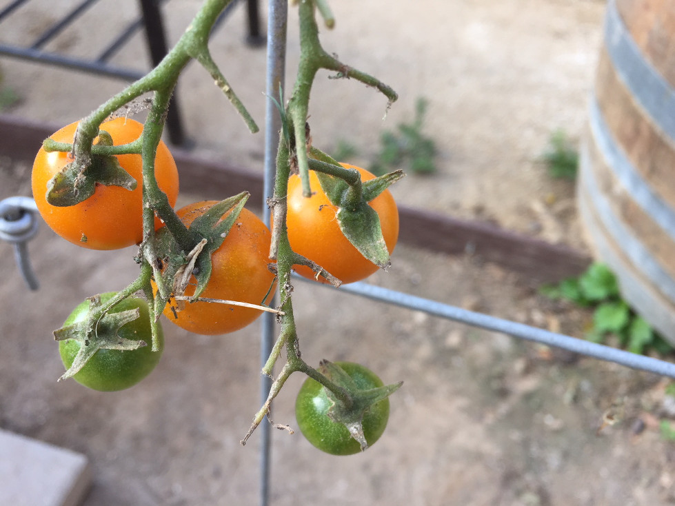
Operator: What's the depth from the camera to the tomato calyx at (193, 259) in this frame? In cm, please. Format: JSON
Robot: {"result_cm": 15.6}
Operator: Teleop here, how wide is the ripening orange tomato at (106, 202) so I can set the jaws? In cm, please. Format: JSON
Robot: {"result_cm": 2.5}
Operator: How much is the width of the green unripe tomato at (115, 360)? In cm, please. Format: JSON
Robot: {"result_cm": 1.9}
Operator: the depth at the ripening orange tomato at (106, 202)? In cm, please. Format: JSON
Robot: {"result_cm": 16.2}
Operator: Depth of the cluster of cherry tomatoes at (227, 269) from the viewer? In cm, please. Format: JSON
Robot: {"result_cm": 16.3}
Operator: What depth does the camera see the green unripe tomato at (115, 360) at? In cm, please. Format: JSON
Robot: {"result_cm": 18.7}
